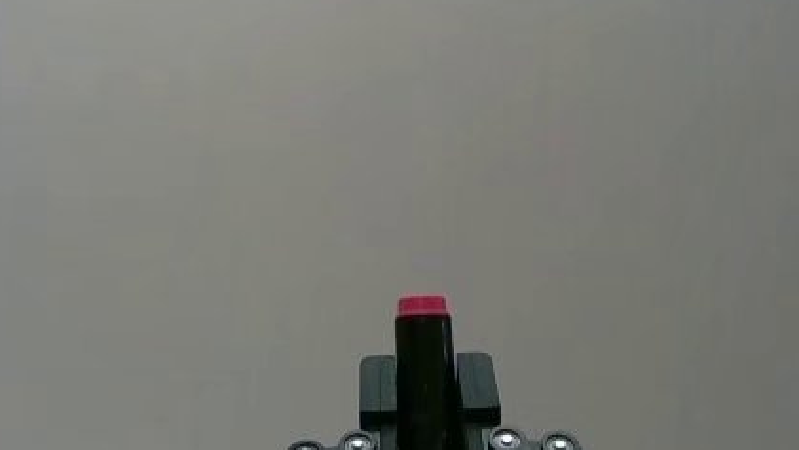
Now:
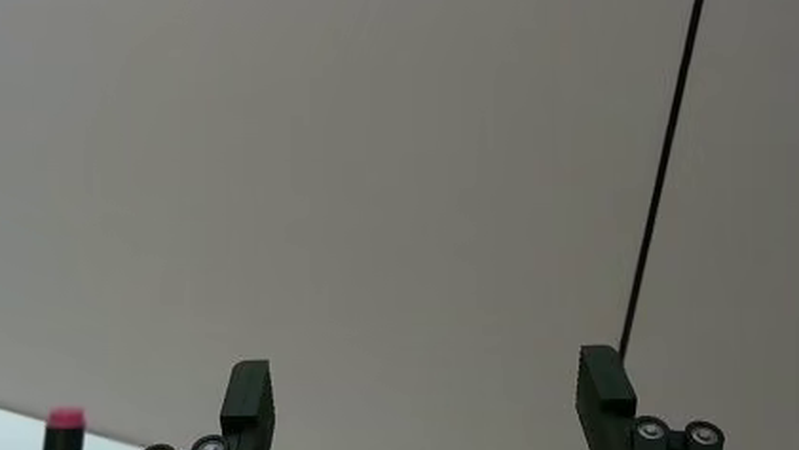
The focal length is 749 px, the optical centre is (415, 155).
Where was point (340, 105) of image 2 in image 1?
[572, 388]
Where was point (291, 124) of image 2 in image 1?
[513, 409]
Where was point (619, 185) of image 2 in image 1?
out of view
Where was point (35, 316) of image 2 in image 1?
out of view
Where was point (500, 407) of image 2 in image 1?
out of view
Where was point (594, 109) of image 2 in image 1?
out of view
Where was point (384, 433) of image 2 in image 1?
out of view
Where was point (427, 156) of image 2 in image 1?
out of view
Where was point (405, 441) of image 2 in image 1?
out of view
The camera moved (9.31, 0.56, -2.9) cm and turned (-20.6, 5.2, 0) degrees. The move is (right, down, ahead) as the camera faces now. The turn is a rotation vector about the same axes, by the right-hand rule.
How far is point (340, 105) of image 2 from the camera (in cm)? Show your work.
In image 1: (572, 388)
Lens distortion: small
Corrected for the turn = (572, 388) rotated by (20.6, -5.2, 0) degrees = (496, 110)
Disparity in x = 496 - 340 = 156 px
Pixels from centre = 496 - 415 = 81 px
Depth = (focal length · move right - pixels from centre · move ahead) / disparity = (749 · 9.31 - 81 · (-2.9)) / 156 = (6973.19 - (-234.9)) / 156 = 7208.09 / 156 = 46.2 cm
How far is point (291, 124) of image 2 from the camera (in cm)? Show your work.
In image 1: (513, 409)
Lens distortion: small
Corrected for the turn = (513, 409) rotated by (20.6, -5.2, 0) degrees = (440, 130)
Disparity in x = 440 - 291 = 149 px
Pixels from centre = 440 - 415 = 25 px
Depth = (focal length · move right - pixels from centre · move ahead) / disparity = (749 · 9.31 - 25 · (-2.9)) / 149 = (6973.19 - (-72.5)) / 149 = 7045.69 / 149 = 47.3 cm
